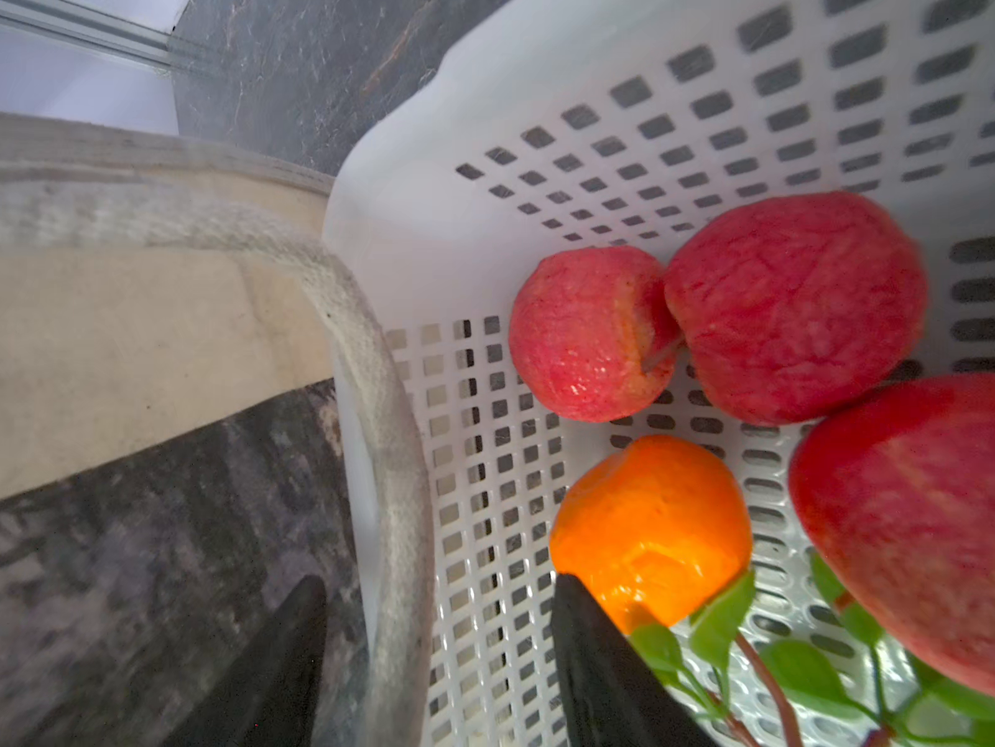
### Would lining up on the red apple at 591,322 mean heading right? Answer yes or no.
Yes

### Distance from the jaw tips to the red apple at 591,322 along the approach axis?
5.5 centimetres

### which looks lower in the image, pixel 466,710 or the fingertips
Pixel 466,710

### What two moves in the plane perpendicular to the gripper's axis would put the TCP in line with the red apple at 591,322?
4.7 centimetres to the right, 4.0 centimetres up

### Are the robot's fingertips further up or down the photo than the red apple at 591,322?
Down

